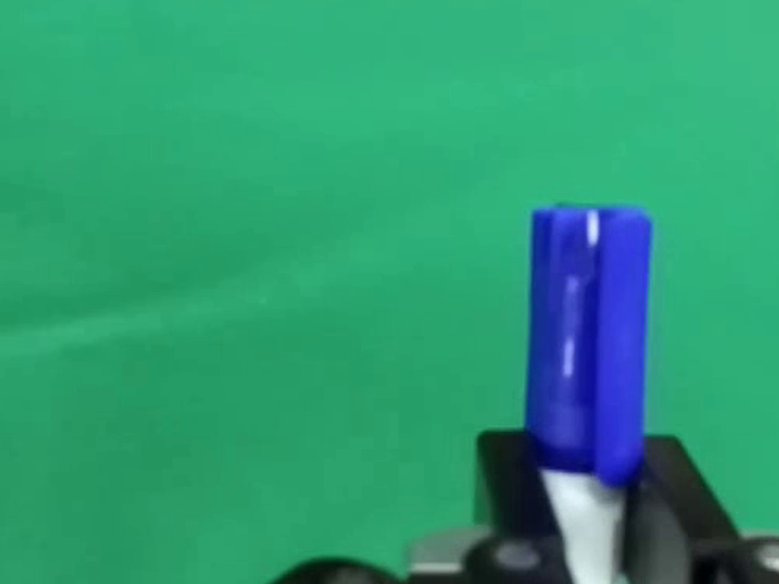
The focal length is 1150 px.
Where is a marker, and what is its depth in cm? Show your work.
Position in the image: (594, 242)
Edge pixels: (527, 422), (643, 426)
Apparent span = √((643 - 527)² + (426 - 422)²) = 116 px
Real span ≈ 1.6 cm
Depth = focal length × real span / apparent span = 1150 × 1.6 / 116 = 15.9 cm
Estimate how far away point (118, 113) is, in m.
0.395
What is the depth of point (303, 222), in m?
0.409
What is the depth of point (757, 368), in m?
0.484
